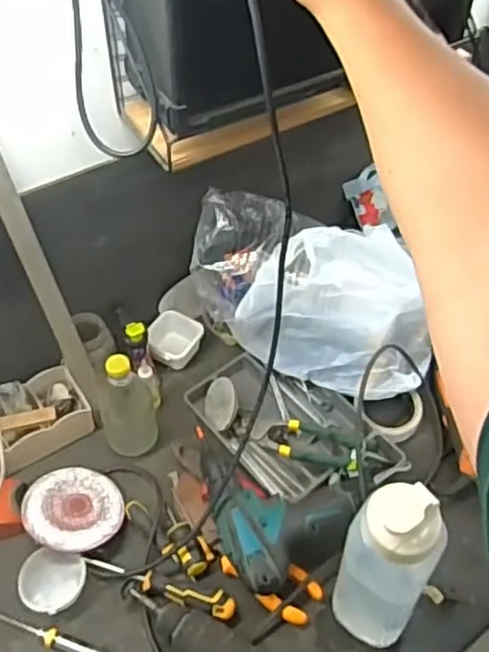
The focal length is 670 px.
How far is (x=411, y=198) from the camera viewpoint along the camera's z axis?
0.386 meters

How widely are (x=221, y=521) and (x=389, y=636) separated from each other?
0.225 metres

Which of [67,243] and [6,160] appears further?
[67,243]

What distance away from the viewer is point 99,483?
2.856 feet

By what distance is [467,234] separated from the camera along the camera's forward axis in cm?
34.0

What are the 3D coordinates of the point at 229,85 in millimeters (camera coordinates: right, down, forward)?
(-14, -237, 643)

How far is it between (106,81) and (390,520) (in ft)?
1.717

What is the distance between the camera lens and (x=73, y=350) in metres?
0.873

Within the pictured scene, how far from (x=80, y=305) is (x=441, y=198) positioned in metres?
0.623

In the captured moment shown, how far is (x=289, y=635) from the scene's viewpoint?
787 millimetres

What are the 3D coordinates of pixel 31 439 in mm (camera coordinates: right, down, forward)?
(-271, 143, 881)

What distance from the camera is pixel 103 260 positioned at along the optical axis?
880 mm

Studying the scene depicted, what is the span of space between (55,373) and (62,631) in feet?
1.067

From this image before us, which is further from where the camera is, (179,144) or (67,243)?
(67,243)

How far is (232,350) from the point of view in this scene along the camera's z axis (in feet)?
3.346

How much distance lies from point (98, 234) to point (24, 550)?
0.386 m

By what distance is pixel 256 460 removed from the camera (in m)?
0.909

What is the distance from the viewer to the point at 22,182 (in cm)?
71.4

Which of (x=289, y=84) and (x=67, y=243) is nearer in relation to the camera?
(x=289, y=84)

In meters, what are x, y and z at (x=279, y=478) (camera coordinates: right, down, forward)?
(0.049, 0.199, 0.890)

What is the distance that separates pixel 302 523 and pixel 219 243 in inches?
15.16
